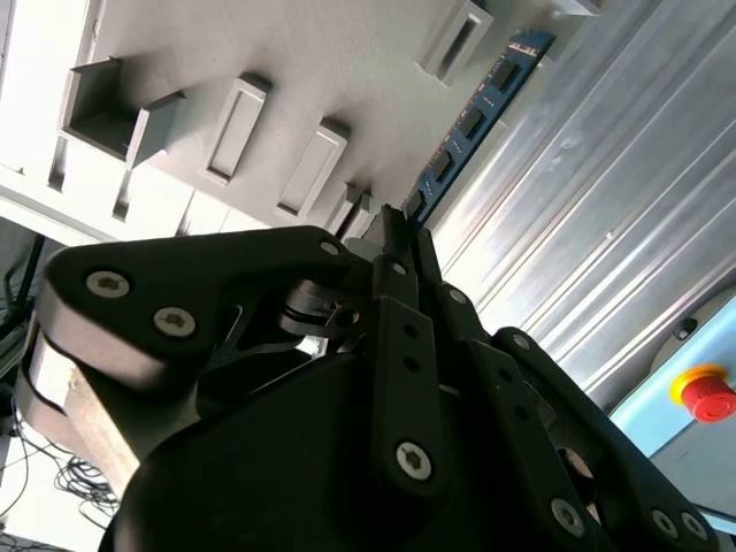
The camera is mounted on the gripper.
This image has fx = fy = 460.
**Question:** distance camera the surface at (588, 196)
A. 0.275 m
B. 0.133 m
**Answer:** A. 0.275 m

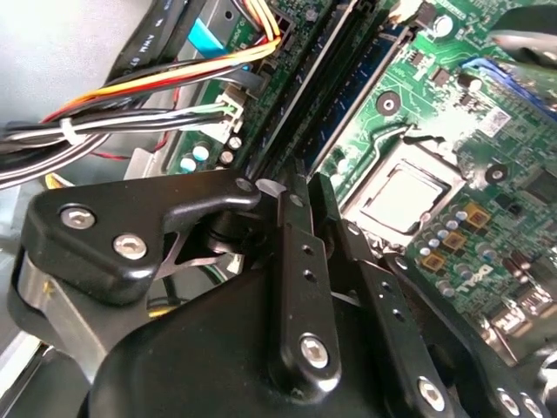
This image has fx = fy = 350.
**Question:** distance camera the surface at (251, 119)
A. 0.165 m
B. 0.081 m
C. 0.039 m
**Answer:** A. 0.165 m

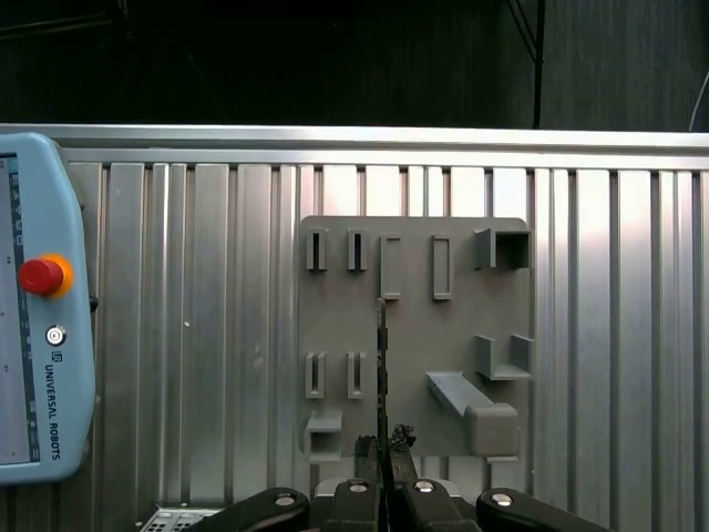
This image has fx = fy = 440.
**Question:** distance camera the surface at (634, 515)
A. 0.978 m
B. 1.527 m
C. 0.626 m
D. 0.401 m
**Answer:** D. 0.401 m

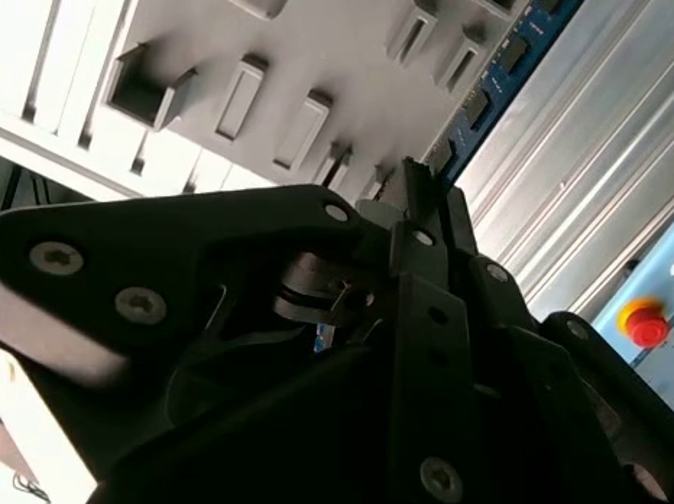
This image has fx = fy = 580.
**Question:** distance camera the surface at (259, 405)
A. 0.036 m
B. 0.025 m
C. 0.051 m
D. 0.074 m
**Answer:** D. 0.074 m

